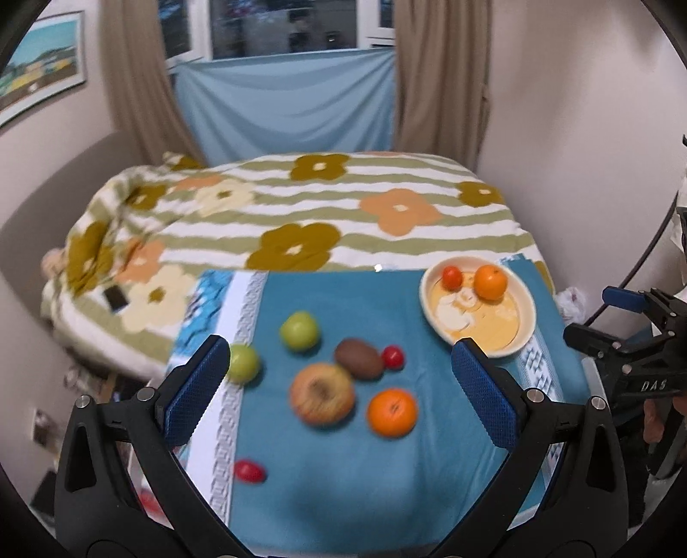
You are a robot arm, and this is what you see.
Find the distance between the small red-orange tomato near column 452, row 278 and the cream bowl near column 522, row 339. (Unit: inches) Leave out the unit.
5.9
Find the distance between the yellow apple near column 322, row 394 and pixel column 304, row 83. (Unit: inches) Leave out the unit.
60.0
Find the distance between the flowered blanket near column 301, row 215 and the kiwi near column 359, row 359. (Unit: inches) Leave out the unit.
26.7
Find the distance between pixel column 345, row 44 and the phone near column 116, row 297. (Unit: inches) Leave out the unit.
63.1
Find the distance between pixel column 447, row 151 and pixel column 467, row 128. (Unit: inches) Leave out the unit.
8.2
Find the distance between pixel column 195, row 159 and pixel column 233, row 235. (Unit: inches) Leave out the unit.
38.2
